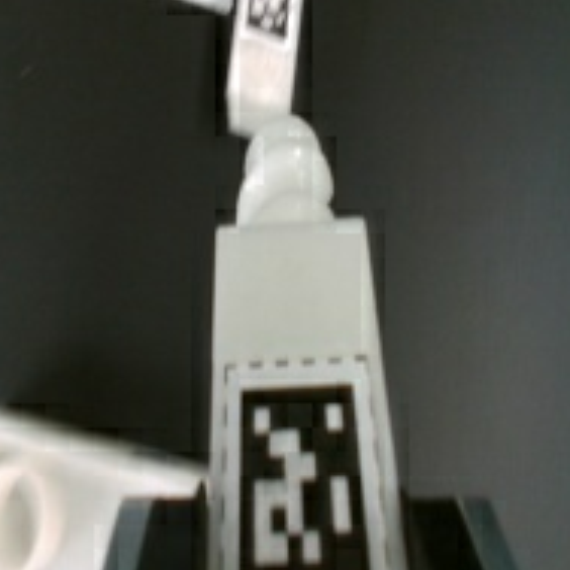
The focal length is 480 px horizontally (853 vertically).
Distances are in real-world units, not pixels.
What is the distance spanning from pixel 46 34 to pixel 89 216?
0.200 ft

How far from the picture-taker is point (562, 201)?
263 millimetres

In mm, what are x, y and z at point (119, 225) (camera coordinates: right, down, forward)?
(-85, -17, 244)

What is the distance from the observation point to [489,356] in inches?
9.98

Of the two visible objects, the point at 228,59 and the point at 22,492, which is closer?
the point at 22,492

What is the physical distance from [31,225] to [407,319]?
0.641ft

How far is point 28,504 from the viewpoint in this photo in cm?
22.6

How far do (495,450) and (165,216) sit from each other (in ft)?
0.598

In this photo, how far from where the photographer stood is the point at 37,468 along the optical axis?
0.747 ft

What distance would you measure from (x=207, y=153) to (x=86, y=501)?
0.374ft

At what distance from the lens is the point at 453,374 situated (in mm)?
251

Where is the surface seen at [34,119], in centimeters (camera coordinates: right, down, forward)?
(-13.1, -4.9, 24.6)

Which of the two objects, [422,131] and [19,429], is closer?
[19,429]

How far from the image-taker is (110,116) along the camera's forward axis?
24.9 cm

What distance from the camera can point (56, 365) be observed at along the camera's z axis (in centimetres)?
23.6

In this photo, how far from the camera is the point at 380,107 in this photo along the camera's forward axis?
260mm

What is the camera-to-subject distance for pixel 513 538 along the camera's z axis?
0.246 m

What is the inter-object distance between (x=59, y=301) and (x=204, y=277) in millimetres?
73

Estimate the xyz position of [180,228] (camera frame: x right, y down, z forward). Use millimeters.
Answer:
(-54, -16, 246)

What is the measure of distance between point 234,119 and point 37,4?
11.9 cm
